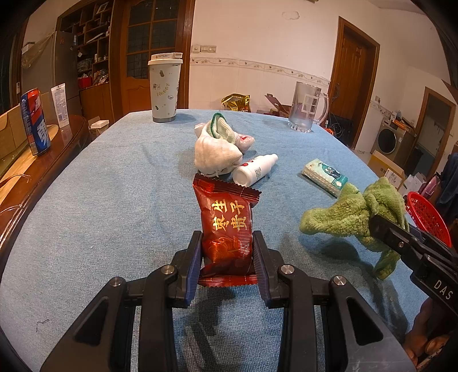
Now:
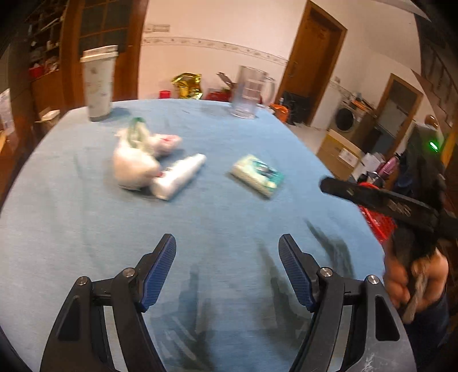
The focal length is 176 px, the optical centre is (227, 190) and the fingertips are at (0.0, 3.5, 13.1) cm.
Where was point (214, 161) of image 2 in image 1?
[284, 163]
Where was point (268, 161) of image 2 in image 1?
[332, 166]
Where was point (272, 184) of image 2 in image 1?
[339, 184]
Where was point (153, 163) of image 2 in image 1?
[240, 152]
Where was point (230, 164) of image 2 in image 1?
[299, 166]
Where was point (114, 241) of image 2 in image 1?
[193, 220]
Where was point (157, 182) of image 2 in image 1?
[242, 169]
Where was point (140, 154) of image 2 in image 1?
[226, 143]
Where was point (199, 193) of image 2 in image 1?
[276, 186]
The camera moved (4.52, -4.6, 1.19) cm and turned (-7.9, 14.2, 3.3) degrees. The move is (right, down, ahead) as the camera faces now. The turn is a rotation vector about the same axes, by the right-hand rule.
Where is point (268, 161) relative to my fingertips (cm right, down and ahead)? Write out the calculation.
Same point in image 1: (332, 166)
Lens distortion: too large to triangulate
Estimated depth ~ 33.9 cm
Right of the camera ~ 8.1 cm
Down from the camera ~ -5.7 cm
Offset = (right, down, depth) - fingertips = (8.1, -5.7, 33.9) - (0.0, 3.5, 13.1) = (8.1, -9.2, 20.8) cm
Between the fingers? no
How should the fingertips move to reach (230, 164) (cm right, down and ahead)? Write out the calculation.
Same point in image 1: (299, 166)
Lens distortion: small
Without the rotation = (299, 166) rotated by (7.9, -14.2, -3.3) degrees = (251, 140)
Disparity in y = 140 - 164 = -24 px
Pixels from centre = 140 - 190 = -50 px
Depth = (focal length * move down - pixels from centre * move ahead) / disparity = (176 * (-4.6) - (-50) * 1.19) / (-24) = (-809.6 - (-59.5)) / (-24) = -750.1 / (-24) = 31.3 cm
Right of the camera ~ 0.4 cm
Down from the camera ~ -4.7 cm
Offset = (right, down, depth) - fingertips = (0.4, -4.7, 31.3) - (0.0, 3.5, 13.1) = (0.4, -8.2, 18.2) cm
Between the fingers? no
